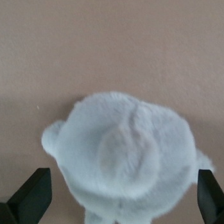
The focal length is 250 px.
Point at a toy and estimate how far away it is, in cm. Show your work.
Pixel: (124, 157)
Edge pixels: (85, 97), (160, 216)
Size in the image = √((160 − 85)² + (216 − 97)²) = 141 px
Actual size ≈ 10.5 cm
Distance from the camera = focal length × actual size / size in the image = 250 × 10.5 / 141 = 18.6 cm
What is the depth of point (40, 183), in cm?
13.6
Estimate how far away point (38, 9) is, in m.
0.195
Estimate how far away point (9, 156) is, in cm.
18.9
